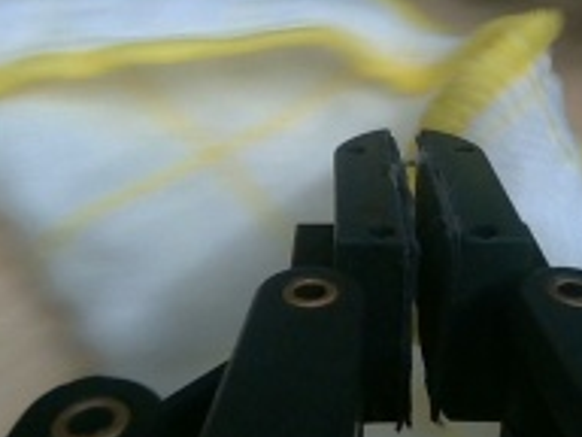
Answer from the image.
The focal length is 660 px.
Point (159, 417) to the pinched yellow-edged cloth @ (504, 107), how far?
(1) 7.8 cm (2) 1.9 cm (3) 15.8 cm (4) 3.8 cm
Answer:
1
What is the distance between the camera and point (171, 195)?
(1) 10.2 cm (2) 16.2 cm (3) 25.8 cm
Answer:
2
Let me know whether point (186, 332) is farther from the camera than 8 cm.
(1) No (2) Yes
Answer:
2
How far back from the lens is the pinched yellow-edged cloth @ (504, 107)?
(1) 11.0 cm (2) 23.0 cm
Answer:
1
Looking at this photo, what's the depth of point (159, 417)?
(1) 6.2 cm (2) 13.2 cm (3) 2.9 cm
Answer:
1
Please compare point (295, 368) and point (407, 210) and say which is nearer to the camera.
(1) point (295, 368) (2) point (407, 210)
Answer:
1
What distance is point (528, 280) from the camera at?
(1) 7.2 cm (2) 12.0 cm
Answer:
1
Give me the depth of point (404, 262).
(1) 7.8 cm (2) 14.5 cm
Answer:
1
